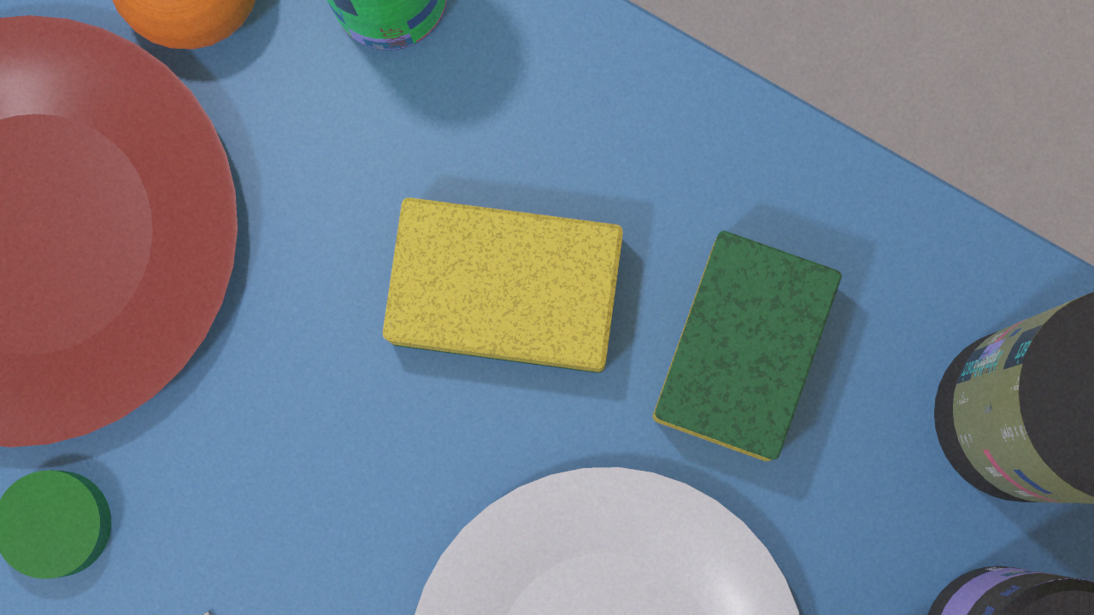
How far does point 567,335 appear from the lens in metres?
0.722

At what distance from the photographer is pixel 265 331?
2.482ft

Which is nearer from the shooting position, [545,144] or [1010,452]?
[1010,452]

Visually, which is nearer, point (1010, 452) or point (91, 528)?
point (1010, 452)

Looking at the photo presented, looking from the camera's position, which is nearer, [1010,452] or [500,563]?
[1010,452]

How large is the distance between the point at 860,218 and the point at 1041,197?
2.892ft

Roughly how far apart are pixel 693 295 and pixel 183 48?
25.1cm

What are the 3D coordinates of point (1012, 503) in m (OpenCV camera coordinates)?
(0.204, 0.086, 0.738)

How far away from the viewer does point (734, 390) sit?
712 millimetres

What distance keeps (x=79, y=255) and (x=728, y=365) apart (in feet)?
0.966

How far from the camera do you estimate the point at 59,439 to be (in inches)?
28.93

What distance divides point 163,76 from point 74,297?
107mm

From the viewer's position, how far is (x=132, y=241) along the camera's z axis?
759mm

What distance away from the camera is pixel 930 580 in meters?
0.736

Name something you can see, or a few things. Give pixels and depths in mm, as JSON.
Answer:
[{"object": "sponge", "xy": [747, 346], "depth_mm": 714}]

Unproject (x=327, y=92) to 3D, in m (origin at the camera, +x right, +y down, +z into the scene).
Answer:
(-0.100, -0.098, 0.768)

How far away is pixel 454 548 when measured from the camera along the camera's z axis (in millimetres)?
729

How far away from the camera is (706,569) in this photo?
73.0 cm
